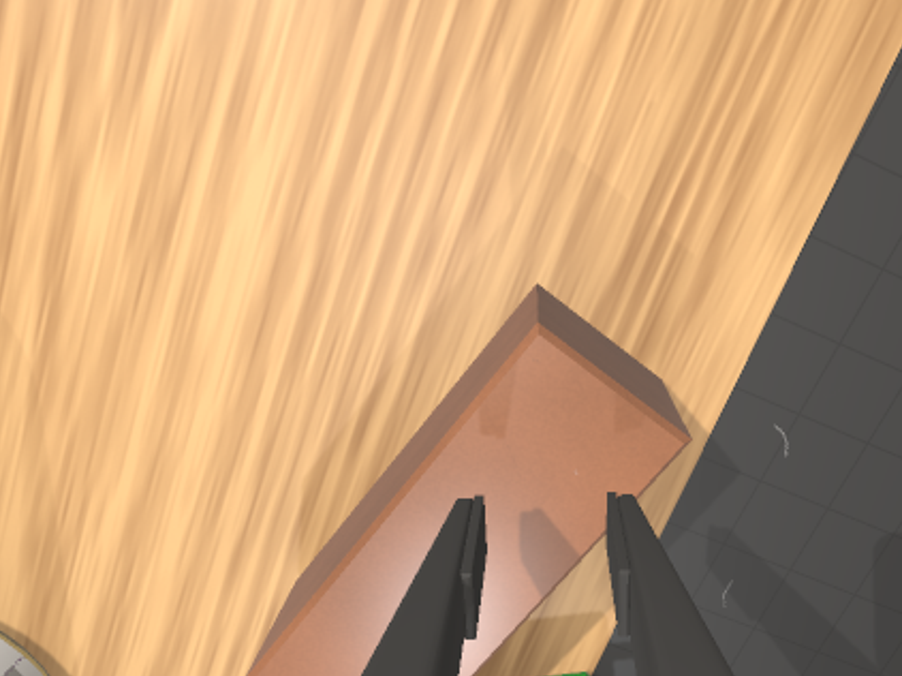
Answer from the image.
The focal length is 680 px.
**the block less than 1 inch from the end effector fingertips
Yes or no?**
Yes

**Compute the distance along the gripper's forward axis from the finger tips to point (894, 413). In inches, please. Don't use digits.**
Two inches

**Identify whether point (894, 413) is left or right of the gripper in the image.**
Right

